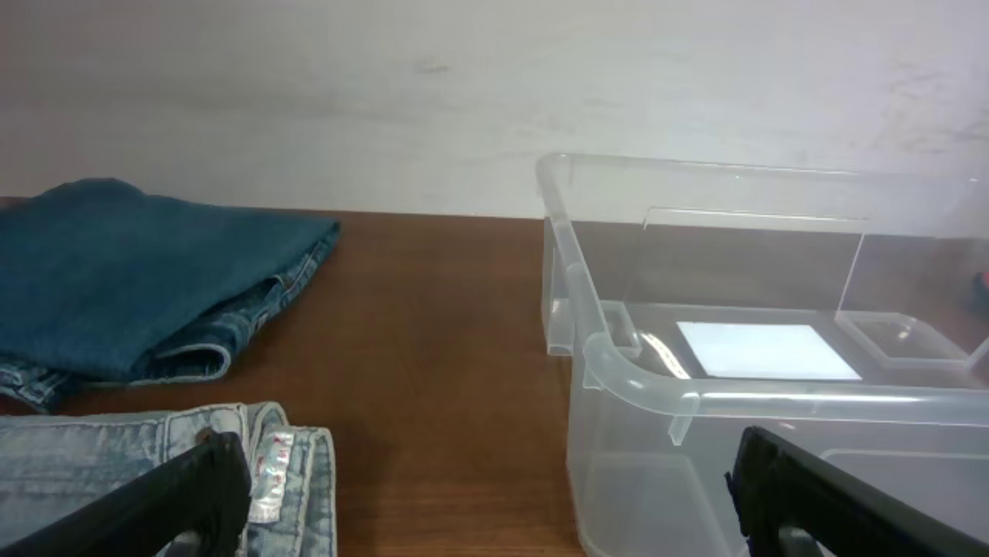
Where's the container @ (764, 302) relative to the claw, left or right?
With the gripper as reference, the container sits to the right.
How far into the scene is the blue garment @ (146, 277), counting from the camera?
From the viewpoint of this photo, the blue garment @ (146, 277) is 368 mm away.
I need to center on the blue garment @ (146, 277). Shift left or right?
In this image, the blue garment @ (146, 277) sits on the gripper's left.
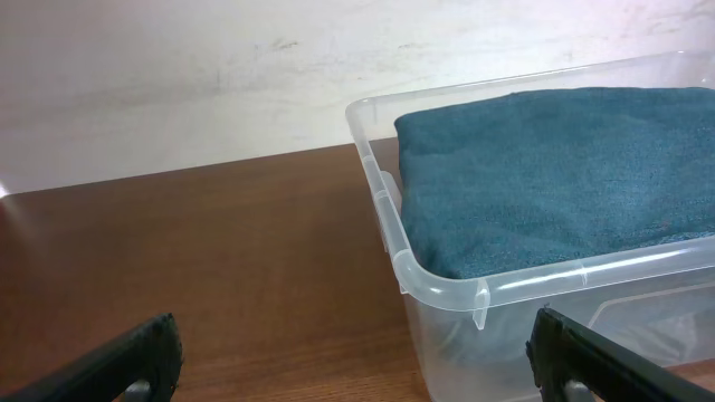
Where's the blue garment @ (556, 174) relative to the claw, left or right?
With the gripper as reference, the blue garment sits to the right.
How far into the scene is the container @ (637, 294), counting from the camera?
From the viewpoint of this photo, the container is 178 mm away.
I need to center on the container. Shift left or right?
In this image, the container sits on the gripper's right.
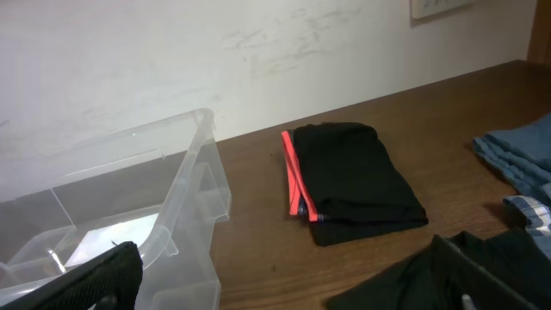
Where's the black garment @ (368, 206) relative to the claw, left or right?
With the gripper as reference, the black garment @ (368, 206) sits to the right.
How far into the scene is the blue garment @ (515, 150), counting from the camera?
From the viewpoint of this photo, the blue garment @ (515, 150) is 330 mm away.
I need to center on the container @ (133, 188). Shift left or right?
In this image, the container sits on the gripper's left.
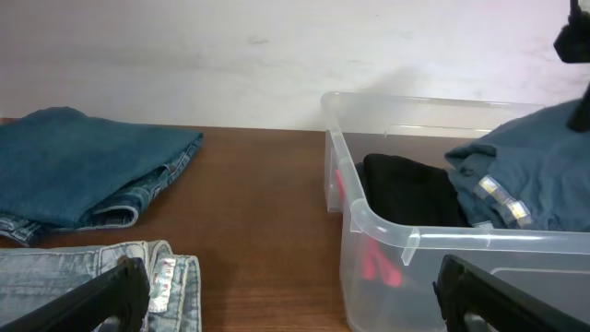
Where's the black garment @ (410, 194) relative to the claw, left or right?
With the gripper as reference, the black garment @ (410, 194) sits to the right.
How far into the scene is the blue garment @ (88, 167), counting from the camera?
From the viewpoint of this photo, the blue garment @ (88, 167) is 361 mm away.
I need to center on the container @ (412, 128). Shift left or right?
In this image, the container sits on the gripper's right.
